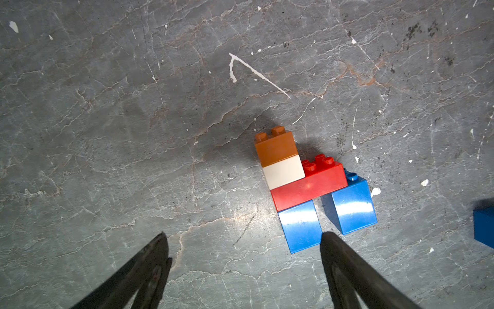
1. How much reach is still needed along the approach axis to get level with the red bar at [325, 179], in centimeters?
approximately 5.5 centimeters
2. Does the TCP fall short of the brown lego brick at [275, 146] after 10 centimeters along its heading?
no
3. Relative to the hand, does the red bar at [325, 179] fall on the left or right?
right
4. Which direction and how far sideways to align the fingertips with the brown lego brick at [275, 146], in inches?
0.9 inches right
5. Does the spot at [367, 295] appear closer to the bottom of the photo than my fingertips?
yes
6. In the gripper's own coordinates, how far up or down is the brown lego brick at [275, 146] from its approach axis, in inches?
1.1 inches up
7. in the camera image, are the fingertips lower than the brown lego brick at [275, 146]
yes
